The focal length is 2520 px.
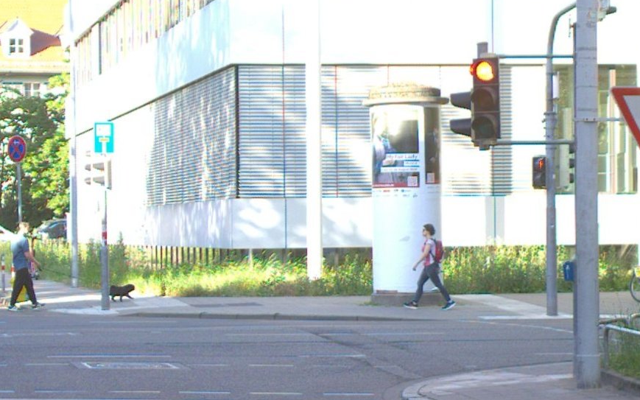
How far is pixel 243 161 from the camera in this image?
61519mm

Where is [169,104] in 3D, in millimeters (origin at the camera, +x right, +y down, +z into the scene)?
(-4555, -2878, 76617)

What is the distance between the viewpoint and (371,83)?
5924 centimetres

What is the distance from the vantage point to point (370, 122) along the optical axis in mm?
59271

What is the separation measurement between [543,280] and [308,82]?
30.5ft

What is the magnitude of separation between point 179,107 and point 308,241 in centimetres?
1667

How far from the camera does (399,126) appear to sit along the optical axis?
48.2 metres

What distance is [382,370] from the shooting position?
2826 cm

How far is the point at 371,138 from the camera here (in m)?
59.2

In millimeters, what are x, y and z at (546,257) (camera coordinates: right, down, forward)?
(4813, 1217, 53562)

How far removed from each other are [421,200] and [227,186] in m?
17.2

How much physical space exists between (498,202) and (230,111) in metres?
7.92

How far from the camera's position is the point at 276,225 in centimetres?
5871

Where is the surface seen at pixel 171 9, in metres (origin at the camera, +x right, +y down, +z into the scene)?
(-4.55, -5.76, 77.24)

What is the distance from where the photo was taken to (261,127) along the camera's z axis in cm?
5873

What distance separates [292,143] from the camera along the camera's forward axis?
2321 inches
